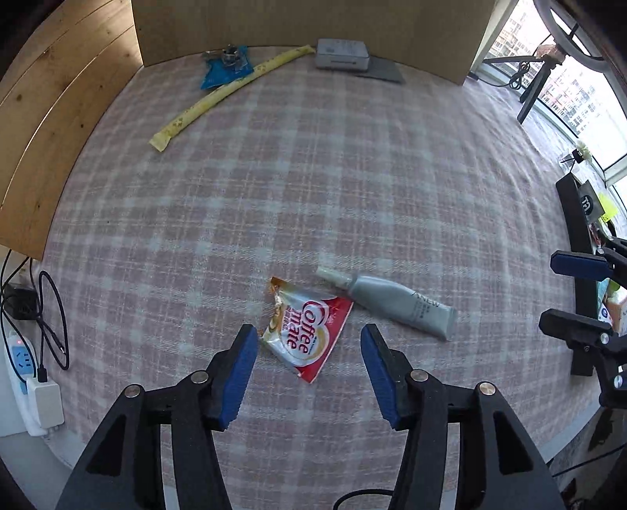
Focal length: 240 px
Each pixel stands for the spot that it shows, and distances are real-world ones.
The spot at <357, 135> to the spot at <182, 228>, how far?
The vector from the spot at <357, 135> to the spot at <182, 228> has a length of 165 mm.
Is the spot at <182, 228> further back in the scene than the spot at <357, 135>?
No
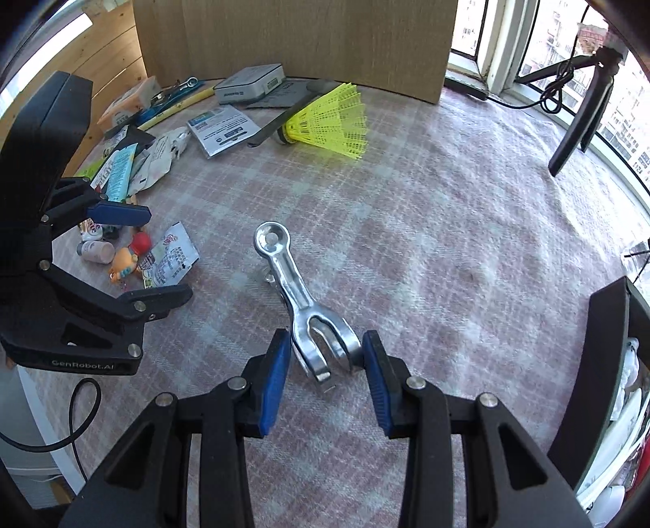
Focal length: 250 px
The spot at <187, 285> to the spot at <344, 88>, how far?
The vector from the spot at <187, 285> to the spot at <344, 88> has a length of 177 mm.
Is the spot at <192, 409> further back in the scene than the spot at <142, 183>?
No
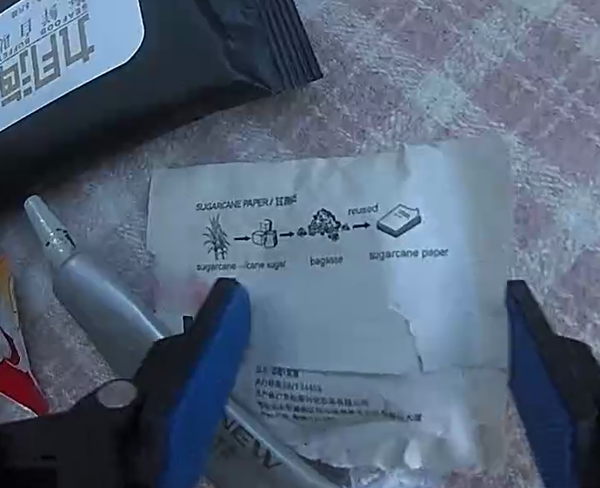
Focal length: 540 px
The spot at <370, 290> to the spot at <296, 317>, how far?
The vector from the spot at <370, 290> to the spot at <296, 317> has a length of 20 mm.
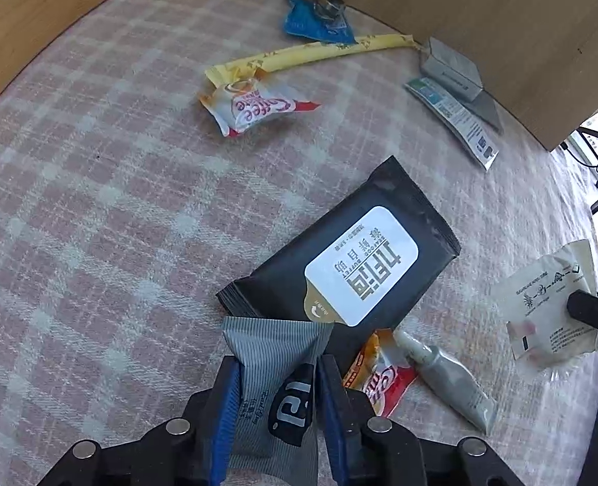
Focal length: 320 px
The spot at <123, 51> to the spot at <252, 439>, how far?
The vector from the spot at <123, 51> to the spot at <252, 439> has a length of 257 mm.
